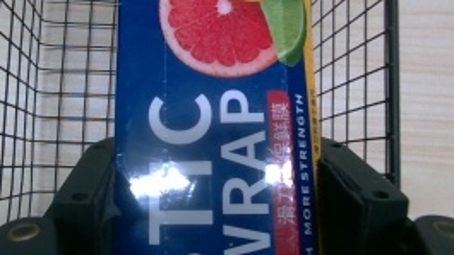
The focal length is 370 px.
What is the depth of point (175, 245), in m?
0.078
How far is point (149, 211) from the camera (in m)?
0.079
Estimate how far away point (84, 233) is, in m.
0.071
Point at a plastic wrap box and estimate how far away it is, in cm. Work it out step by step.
Pixel: (213, 141)
Edges: (115, 140), (317, 140)
Apparent span = 317 - 115 = 202 px
Actual span ≈ 4.5 cm
Depth = focal length × actual span / apparent span = 370 × 4.5 / 202 = 8.2 cm
